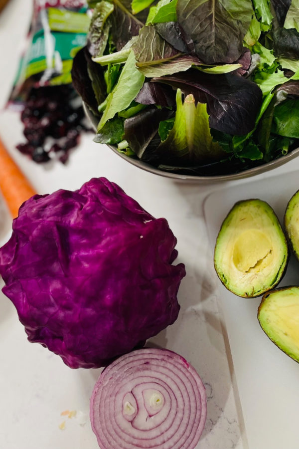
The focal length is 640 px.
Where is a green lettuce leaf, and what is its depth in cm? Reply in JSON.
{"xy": [122, 90], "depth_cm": 53.7}
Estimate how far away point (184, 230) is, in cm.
63.8
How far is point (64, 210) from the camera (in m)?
0.53
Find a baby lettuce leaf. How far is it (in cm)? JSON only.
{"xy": [221, 99], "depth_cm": 51.9}
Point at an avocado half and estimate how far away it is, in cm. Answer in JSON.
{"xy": [250, 249], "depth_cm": 56.1}
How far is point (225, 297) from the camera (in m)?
0.59
